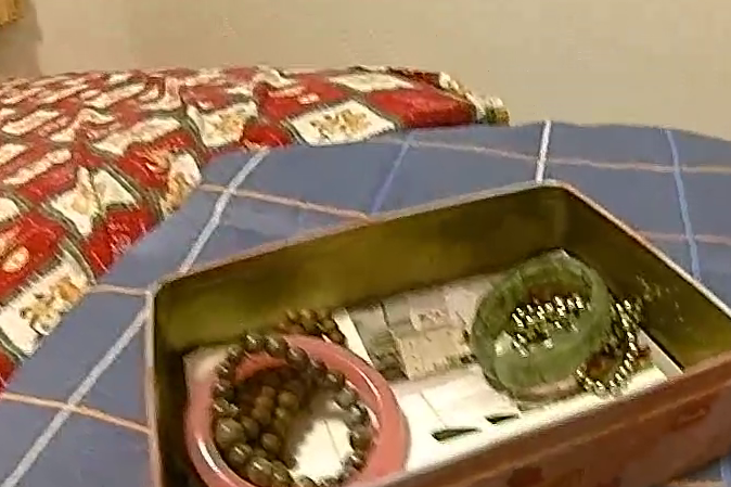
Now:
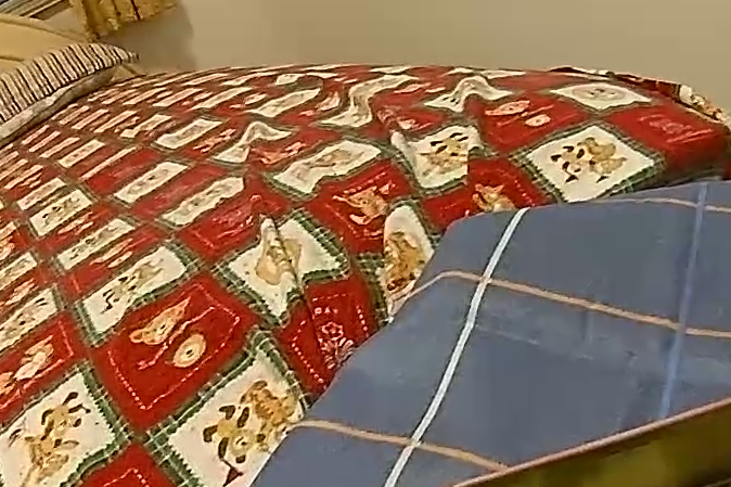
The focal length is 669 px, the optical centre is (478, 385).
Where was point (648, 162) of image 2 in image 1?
[388, 124]
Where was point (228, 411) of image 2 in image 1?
[40, 297]
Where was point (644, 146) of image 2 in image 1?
[389, 114]
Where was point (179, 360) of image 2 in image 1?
[8, 267]
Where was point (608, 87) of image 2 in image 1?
[379, 76]
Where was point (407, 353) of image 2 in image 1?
[165, 237]
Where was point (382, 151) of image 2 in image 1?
[180, 122]
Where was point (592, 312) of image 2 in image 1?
[303, 210]
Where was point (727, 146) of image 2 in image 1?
[471, 118]
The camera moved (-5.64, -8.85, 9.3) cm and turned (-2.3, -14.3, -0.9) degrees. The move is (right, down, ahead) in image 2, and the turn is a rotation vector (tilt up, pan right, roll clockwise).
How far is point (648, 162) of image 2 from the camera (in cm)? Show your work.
Match in image 1: (388, 124)
Lens distortion: too large to triangulate
Depth ~ 43.5 cm
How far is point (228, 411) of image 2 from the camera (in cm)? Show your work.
Match in image 1: (40, 297)
Lens distortion: too large to triangulate
Depth ~ 31.8 cm
